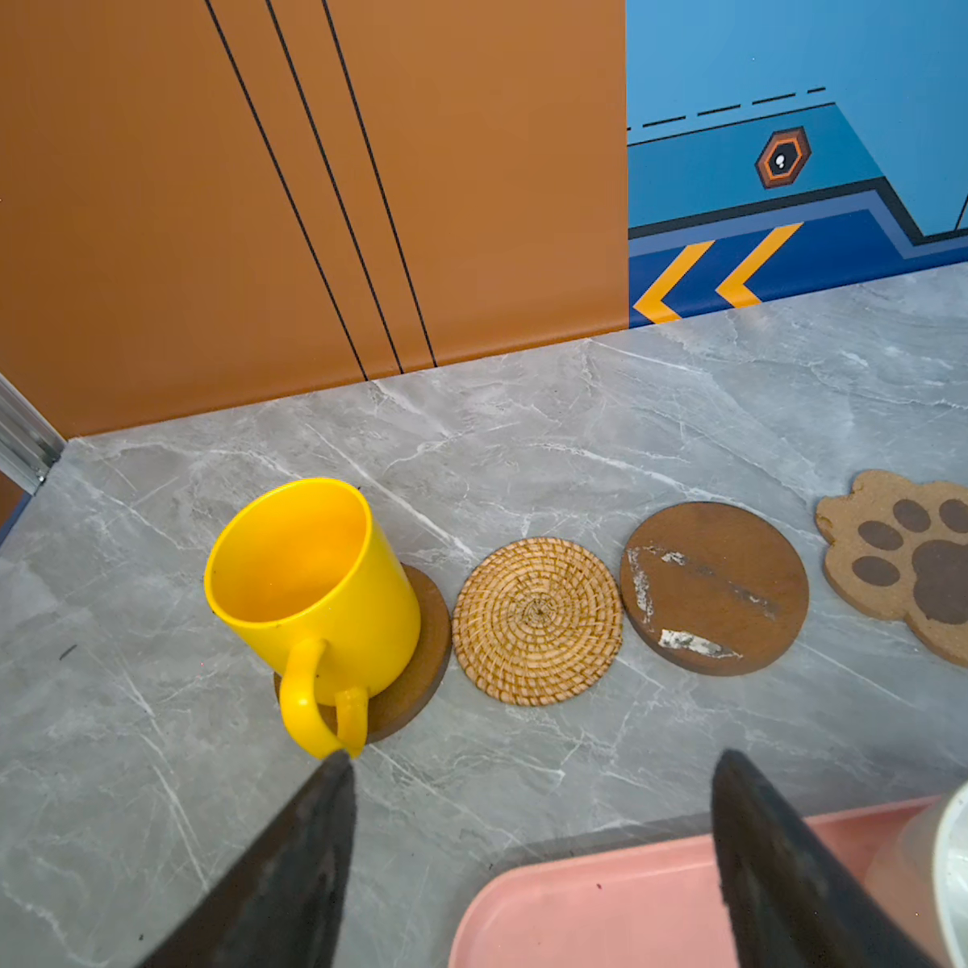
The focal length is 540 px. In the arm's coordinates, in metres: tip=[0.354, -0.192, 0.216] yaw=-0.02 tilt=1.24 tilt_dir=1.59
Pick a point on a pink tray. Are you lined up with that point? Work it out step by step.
Pink tray: pixel (632, 905)
Going straight down, the gripper lands at: (576, 942)
Gap right in the image ≈ 0.025 m
Gap up in the image ≈ 0.010 m
Image right, in the arm's axes = (cos(yaw), sin(yaw)) = (cos(-0.02), sin(-0.02)) = (1.000, -0.020)
Image up, in the arm's axes = (-sin(yaw), cos(yaw)) = (0.020, 1.000)
Move = gap right × image right + gap up × image up = 0.025 × (1.000, -0.020) + 0.010 × (0.020, 1.000) = (0.025, 0.009) m
New position = tip + move = (0.354, -0.192) + (0.025, 0.009) = (0.379, -0.183) m
Distance to move = √(0.025² + 0.009²) = 0.027 m
Lined up (within 0.02 m)? 0.027 ≥ 0.02, so no
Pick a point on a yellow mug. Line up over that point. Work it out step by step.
Yellow mug: pixel (320, 630)
Going straight down, the gripper lands at: (576, 942)
Gap right in the image ≈ -0.106 m
Gap up in the image ≈ 0.095 m
Image right, in the arm's axes = (cos(yaw), sin(yaw)) = (cos(-0.02), sin(-0.02)) = (1.000, -0.020)
Image up, in the arm's axes = (-sin(yaw), cos(yaw)) = (0.020, 1.000)
Move = gap right × image right + gap up × image up = -0.106 × (1.000, -0.020) + 0.095 × (0.020, 1.000) = (-0.104, 0.097) m
New position = tip + move = (0.354, -0.192) + (-0.104, 0.097) = (0.250, -0.095) m
Distance to move = √((-0.104)² + 0.097²) = 0.142 m
Lined up before moving (within 0.02 m)? 0.142 ≥ 0.02, so no
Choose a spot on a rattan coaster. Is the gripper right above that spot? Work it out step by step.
Rattan coaster: pixel (535, 619)
Going straight down, the gripper lands at: (576, 942)
Gap right in the image ≈ -0.017 m
Gap up in the image ≈ 0.146 m
Image right, in the arm's axes = (cos(yaw), sin(yaw)) = (cos(-0.02), sin(-0.02)) = (1.000, -0.020)
Image up, in the arm's axes = (-sin(yaw), cos(yaw)) = (0.020, 1.000)
Move = gap right × image right + gap up × image up = -0.017 × (1.000, -0.020) + 0.146 × (0.020, 1.000) = (-0.014, 0.146) m
New position = tip + move = (0.354, -0.192) + (-0.014, 0.146) = (0.340, -0.046) m
Distance to move = √((-0.014)² + 0.146²) = 0.147 m
Lined up (within 0.02 m)? 0.147 ≥ 0.02, so no
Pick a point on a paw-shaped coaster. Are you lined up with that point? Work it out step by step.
Paw-shaped coaster: pixel (922, 562)
Going straight down, the gripper lands at: (576, 942)
Gap right in the image ≈ 0.215 m
Gap up in the image ≈ 0.158 m
Image right, in the arm's axes = (cos(yaw), sin(yaw)) = (cos(-0.02), sin(-0.02)) = (1.000, -0.020)
Image up, in the arm's axes = (-sin(yaw), cos(yaw)) = (0.020, 1.000)
Move = gap right × image right + gap up × image up = 0.215 × (1.000, -0.020) + 0.158 × (0.020, 1.000) = (0.218, 0.154) m
New position = tip + move = (0.354, -0.192) + (0.218, 0.154) = (0.572, -0.038) m
Distance to move = √(0.218² + 0.154²) = 0.267 m
Lined up (within 0.02 m)? 0.267 ≥ 0.02, so no
